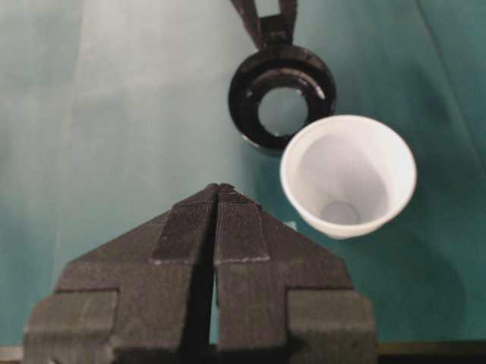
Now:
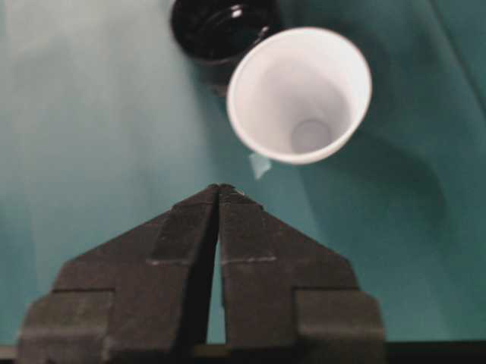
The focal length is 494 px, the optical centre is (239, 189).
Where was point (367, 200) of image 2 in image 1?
[384, 288]
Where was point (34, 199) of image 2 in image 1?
[62, 229]
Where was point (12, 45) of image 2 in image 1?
[77, 92]
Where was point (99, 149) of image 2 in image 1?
[136, 194]
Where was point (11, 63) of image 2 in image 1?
[72, 106]
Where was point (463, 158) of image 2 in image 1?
out of view
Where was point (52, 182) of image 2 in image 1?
[83, 216]
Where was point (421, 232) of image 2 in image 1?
[433, 329]
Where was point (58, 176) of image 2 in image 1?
[90, 212]
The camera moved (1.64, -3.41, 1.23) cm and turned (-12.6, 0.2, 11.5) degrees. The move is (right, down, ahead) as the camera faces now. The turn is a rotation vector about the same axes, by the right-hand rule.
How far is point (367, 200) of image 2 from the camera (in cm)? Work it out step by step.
In image 1: (384, 288)
Lens distortion: small
Without the rotation = (384, 288) rotated by (12.6, -0.2, -11.5) degrees = (386, 149)
Parallax in y = 149 - 200 = -51 px
Pixels from centre = 149 - 189 = -40 px
Depth = (focal length * move down - pixels from centre * move ahead) / parallax = (494 * (-3.41) - (-40) * 1.23) / (-51) = (-1684.54 - (-49.2)) / (-51) = -1635.34 / (-51) = 32.1 cm
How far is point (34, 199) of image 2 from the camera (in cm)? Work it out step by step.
In image 1: (62, 229)
Lens distortion: small
Without the rotation = (62, 229) rotated by (12.6, -0.2, -11.5) degrees = (61, 155)
Parallax in y = 155 - 199 = -44 px
Pixels from centre = 155 - 189 = -34 px
Depth = (focal length * move down - pixels from centre * move ahead) / parallax = (494 * (-3.41) - (-34) * 1.23) / (-44) = (-1684.54 - (-41.82)) / (-44) = -1642.72 / (-44) = 37.3 cm
